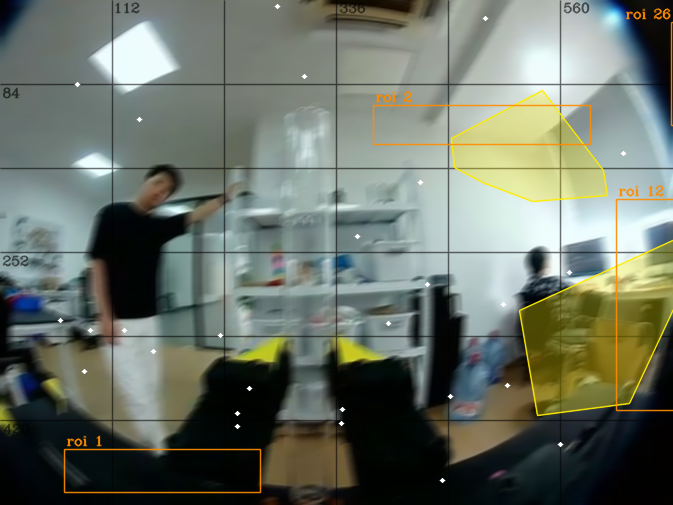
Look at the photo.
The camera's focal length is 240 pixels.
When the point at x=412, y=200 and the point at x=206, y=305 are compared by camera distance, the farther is the point at x=206, y=305.
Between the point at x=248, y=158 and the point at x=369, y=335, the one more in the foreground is the point at x=369, y=335.
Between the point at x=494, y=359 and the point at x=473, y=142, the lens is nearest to the point at x=494, y=359.
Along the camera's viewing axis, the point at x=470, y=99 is 162 centimeters out.
